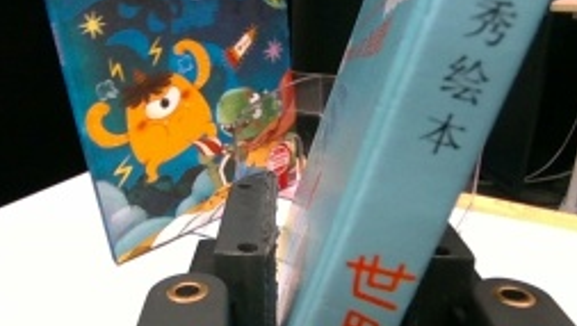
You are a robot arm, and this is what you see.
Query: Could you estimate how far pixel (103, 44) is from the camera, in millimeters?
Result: approximately 372 millimeters
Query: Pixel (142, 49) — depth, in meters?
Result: approximately 0.392 meters
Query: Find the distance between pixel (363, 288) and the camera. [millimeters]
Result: approximately 68 millimeters
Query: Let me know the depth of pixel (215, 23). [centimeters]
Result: approximately 43.3 centimeters
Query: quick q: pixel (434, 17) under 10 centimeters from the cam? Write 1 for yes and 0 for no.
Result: 1
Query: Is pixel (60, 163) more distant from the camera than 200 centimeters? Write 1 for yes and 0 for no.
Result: 0
